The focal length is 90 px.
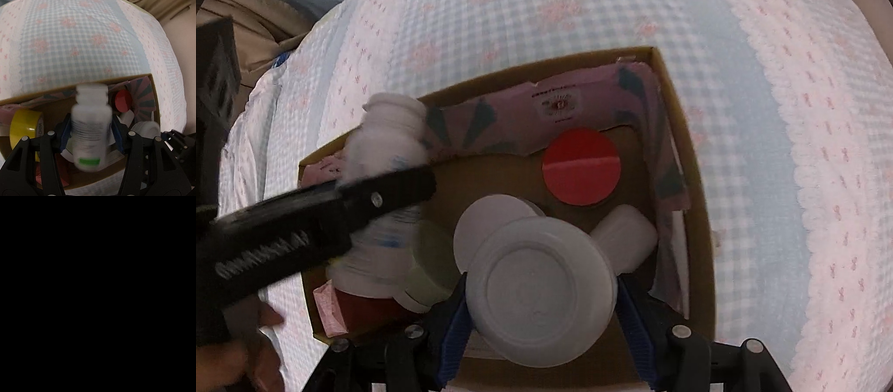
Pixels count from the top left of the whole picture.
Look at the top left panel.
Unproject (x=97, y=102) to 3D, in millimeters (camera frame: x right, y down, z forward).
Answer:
(0, 4, 90)

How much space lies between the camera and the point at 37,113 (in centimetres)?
12.3

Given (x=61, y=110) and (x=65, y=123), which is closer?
(x=65, y=123)

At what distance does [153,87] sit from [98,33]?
8.25 inches

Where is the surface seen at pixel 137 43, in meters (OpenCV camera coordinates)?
(0.159, -0.211, 0.295)

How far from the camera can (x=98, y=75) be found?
217 mm

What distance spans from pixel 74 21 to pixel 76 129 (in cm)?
28.2

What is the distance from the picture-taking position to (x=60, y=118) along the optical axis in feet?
0.567

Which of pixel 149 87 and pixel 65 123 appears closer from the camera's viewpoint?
pixel 65 123

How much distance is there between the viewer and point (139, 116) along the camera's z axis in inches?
8.69

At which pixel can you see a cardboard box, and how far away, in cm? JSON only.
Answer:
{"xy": [154, 96], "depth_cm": 16.6}

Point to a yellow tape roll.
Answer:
[24, 126]

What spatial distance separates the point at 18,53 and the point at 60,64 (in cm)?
11.4

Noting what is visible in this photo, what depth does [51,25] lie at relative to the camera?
0.171 meters

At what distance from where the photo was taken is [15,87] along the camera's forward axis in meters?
0.136

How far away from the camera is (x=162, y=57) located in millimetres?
379

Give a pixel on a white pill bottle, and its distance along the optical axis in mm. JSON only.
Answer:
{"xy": [92, 125], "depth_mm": 86}

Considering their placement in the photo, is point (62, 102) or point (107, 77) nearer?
point (62, 102)

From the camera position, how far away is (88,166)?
91 millimetres

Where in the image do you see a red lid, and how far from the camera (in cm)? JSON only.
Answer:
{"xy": [122, 100], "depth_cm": 19.2}

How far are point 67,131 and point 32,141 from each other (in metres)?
0.039
